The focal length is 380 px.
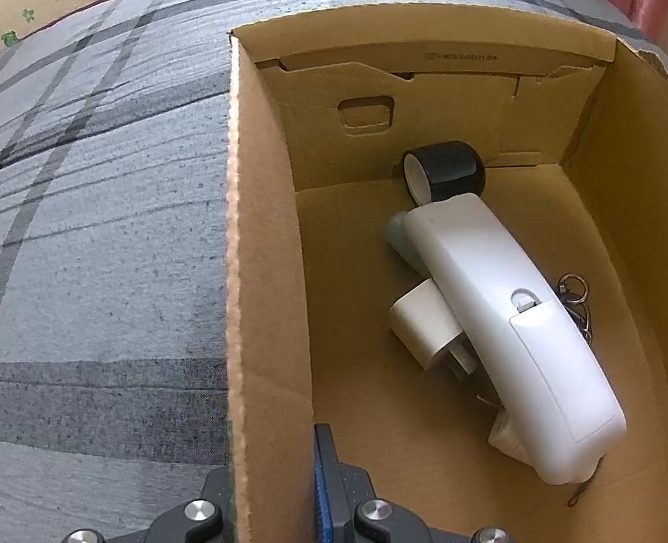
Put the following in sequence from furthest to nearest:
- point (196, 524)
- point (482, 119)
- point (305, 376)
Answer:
point (482, 119) > point (305, 376) > point (196, 524)

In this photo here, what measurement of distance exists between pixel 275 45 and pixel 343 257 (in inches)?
4.56

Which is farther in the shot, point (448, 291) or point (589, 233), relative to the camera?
point (589, 233)

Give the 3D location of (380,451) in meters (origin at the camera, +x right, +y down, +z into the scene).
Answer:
(0.022, 0.079, 0.156)

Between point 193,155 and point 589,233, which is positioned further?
point 193,155

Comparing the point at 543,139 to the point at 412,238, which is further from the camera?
the point at 543,139

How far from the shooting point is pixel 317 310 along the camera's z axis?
19.3cm

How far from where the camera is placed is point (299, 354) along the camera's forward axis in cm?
10.2

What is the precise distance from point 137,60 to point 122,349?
39.8cm

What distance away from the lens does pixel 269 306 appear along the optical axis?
9.2 centimetres

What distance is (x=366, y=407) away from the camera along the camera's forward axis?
0.167 m

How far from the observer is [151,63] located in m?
0.377

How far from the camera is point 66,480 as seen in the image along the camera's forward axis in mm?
142

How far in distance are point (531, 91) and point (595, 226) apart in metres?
0.095

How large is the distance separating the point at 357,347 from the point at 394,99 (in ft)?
0.432

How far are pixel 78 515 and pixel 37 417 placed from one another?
0.066m

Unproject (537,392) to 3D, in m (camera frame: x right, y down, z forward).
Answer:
(0.075, 0.039, 0.119)

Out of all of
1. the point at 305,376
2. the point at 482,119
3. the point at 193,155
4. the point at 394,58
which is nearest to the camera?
the point at 305,376

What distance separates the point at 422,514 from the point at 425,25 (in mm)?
223

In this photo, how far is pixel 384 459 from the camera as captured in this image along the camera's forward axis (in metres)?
0.155

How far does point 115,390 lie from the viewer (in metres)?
0.172

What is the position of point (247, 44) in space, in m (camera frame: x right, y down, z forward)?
(-0.035, -0.106, 0.151)

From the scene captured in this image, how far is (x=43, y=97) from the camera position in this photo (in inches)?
15.04
